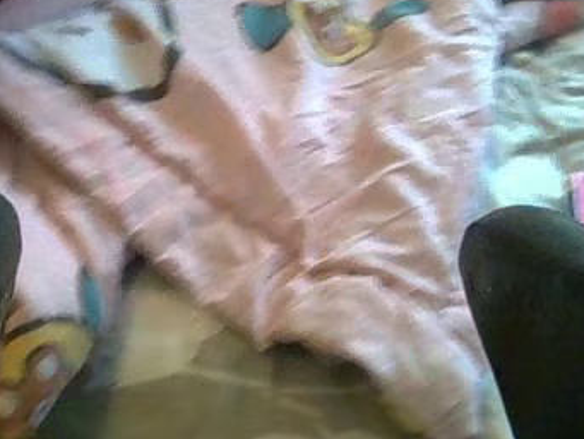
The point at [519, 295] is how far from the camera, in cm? Approximately 9.1 centimeters.
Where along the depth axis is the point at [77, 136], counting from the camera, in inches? Approximately 13.8 inches.
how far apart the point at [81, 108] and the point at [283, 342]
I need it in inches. Approximately 6.4 inches.
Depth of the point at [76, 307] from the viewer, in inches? Approximately 11.8 inches.
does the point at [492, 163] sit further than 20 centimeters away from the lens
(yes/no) Yes.
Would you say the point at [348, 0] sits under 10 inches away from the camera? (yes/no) No.
